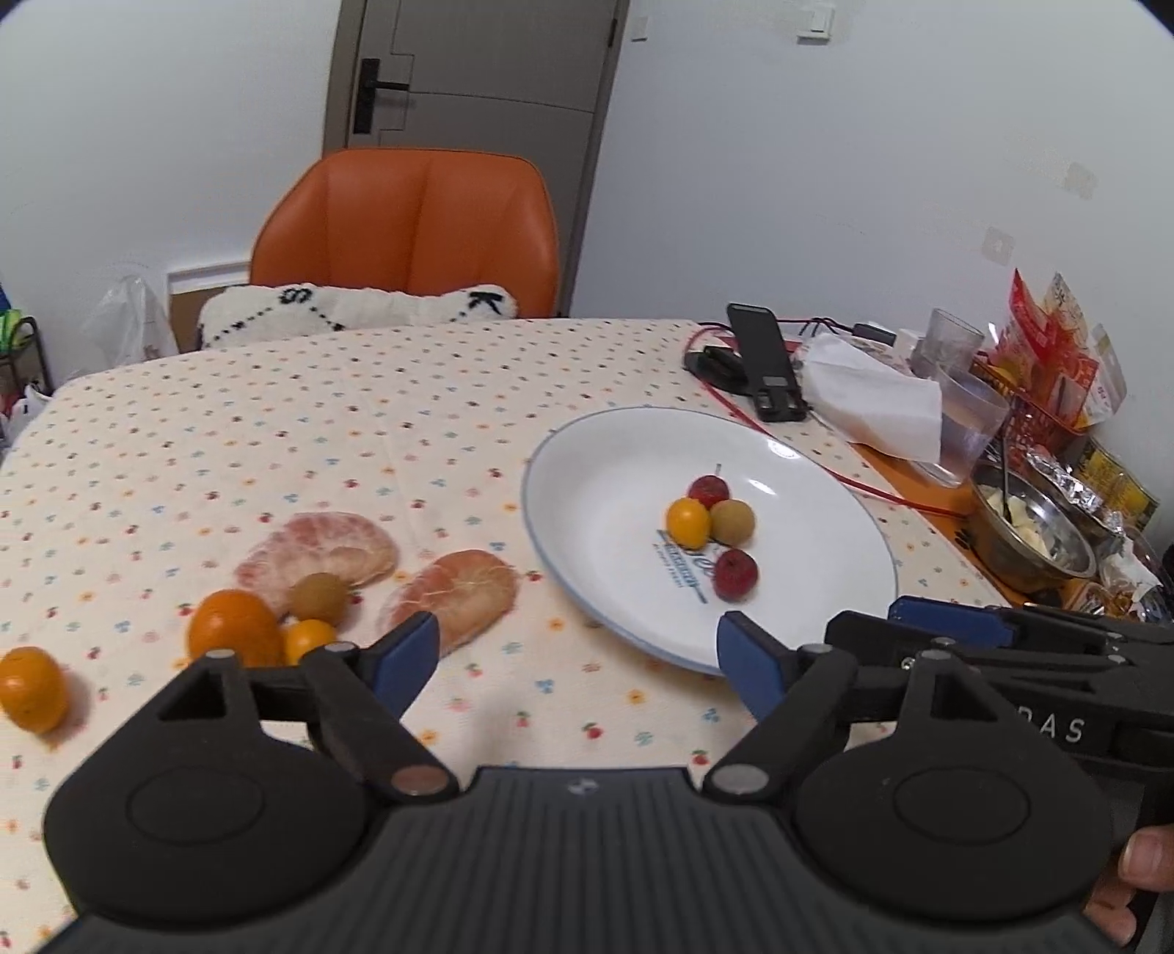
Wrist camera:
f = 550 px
Checking the white plate at (610, 483) against the stand at (766, 360), the one with less depth is the white plate.
Of the orange chair at (411, 220) and the metal bowl at (1034, 528), the camera is farther from the orange chair.
From the lens, the brown longan at (731, 521) is about 29 centimeters away.
The estimated distance from the yellow kumquat at (689, 521) to the stand at (766, 360) is 25 centimeters.
From the lens, the yellow kumquat at (689, 521) is about 29 centimeters away.
